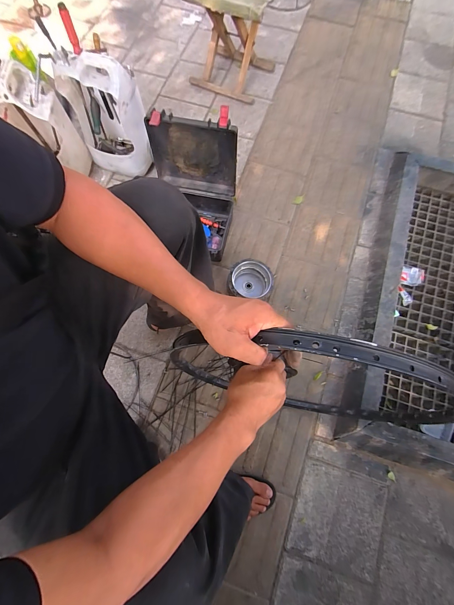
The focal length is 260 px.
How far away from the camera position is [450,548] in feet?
2.057

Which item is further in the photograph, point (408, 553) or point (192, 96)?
point (192, 96)

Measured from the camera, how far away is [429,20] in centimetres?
142.4

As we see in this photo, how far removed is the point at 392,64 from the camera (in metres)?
1.335

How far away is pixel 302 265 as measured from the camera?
973 mm

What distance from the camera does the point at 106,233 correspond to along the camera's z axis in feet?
1.093

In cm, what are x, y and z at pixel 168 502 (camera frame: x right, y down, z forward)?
(-6.6, 22.5, 27.4)

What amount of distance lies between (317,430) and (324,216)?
0.767 m

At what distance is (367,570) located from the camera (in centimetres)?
60.5

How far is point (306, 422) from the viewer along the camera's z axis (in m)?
0.766

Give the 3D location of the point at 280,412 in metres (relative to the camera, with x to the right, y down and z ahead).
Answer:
(0.163, 0.343, 0.772)

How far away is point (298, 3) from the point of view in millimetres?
1494

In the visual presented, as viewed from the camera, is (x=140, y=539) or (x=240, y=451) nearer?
(x=140, y=539)

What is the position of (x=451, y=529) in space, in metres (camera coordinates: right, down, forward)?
(0.608, 0.620, 0.641)

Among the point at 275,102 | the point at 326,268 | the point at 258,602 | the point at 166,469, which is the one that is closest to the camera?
the point at 166,469

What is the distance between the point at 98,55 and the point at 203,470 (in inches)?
43.37

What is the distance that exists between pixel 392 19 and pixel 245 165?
1.121m

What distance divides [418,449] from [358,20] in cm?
192.1

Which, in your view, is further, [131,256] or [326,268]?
[326,268]

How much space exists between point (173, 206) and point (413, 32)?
1.765 metres

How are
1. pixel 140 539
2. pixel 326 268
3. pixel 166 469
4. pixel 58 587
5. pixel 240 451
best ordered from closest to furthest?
pixel 58 587
pixel 140 539
pixel 166 469
pixel 240 451
pixel 326 268

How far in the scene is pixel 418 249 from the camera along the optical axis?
1032mm

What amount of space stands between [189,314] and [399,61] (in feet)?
5.624
